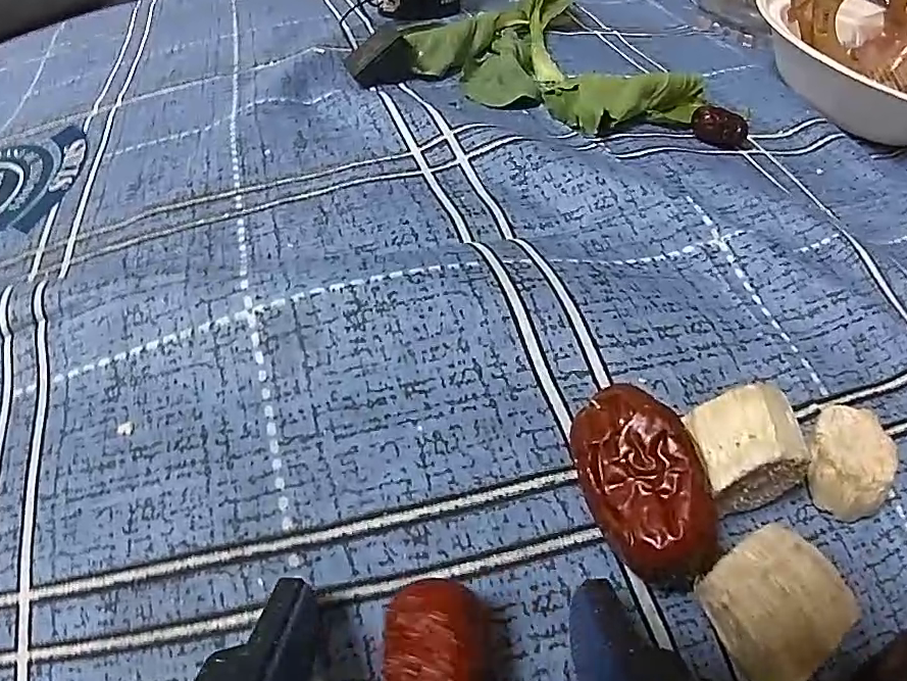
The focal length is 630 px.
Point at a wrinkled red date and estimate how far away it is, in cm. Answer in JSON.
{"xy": [638, 458], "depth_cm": 12.4}
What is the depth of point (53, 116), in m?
0.281
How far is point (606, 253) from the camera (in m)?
0.195
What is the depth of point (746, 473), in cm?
12.1
